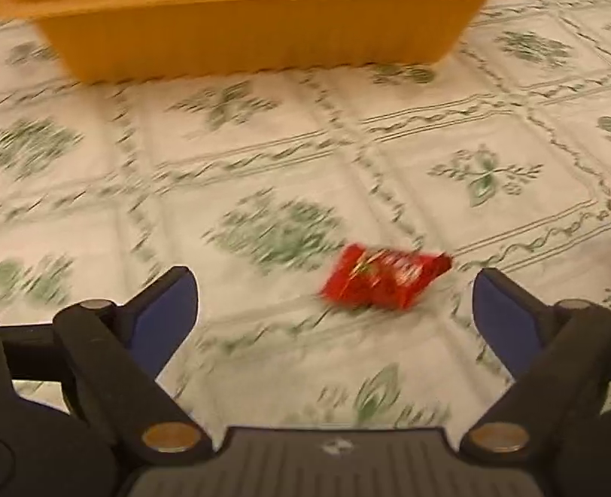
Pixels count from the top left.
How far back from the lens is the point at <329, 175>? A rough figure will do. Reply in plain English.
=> That's 245 mm.
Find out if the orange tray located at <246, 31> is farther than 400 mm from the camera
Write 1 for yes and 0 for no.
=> 0
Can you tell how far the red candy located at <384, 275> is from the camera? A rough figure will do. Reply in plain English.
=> Close to 197 mm.
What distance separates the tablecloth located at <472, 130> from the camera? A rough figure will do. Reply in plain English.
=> The tablecloth located at <472, 130> sits about 265 mm away.
